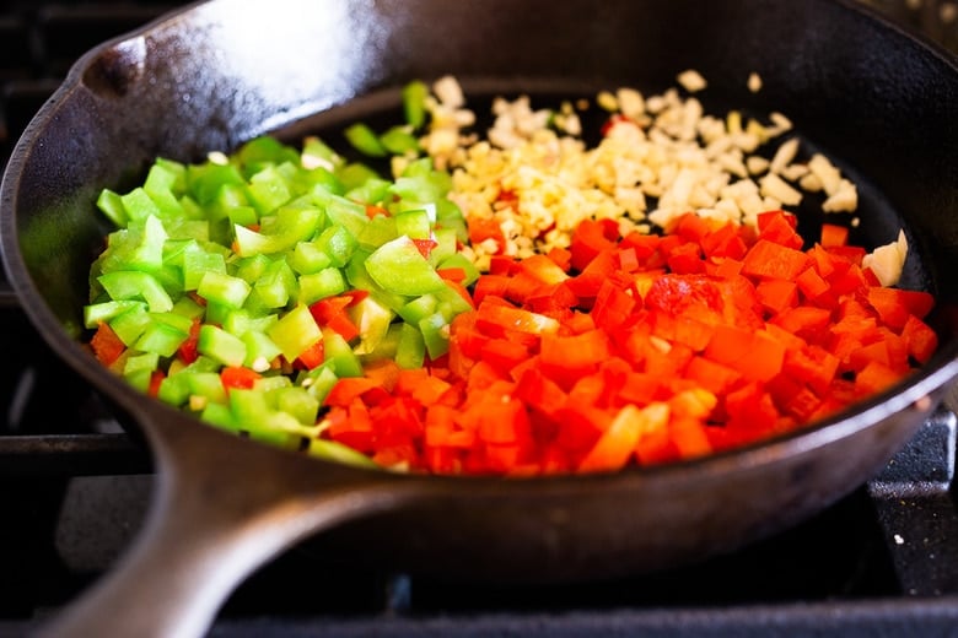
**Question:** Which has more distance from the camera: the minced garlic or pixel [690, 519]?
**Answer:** the minced garlic

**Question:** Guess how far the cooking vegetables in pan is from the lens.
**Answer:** 16.4 inches

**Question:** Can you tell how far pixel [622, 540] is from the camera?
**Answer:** 12.9 inches

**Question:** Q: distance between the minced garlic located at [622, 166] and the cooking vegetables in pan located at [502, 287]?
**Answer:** 2.6 inches

